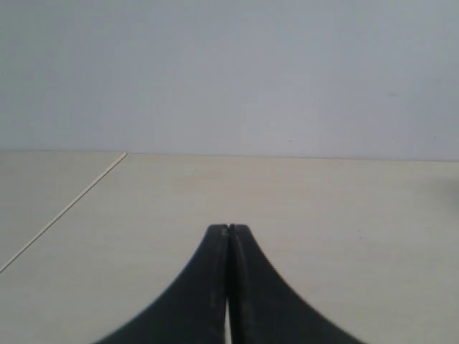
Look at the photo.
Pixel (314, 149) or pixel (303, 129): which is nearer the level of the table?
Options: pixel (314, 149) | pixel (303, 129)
pixel (314, 149)

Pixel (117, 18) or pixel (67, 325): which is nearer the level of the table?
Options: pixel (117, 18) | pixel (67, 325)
pixel (67, 325)

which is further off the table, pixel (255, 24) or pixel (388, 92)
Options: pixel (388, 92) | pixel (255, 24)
pixel (255, 24)

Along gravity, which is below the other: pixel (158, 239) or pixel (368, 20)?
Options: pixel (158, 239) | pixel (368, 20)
pixel (158, 239)

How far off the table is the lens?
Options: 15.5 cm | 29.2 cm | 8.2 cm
29.2 cm

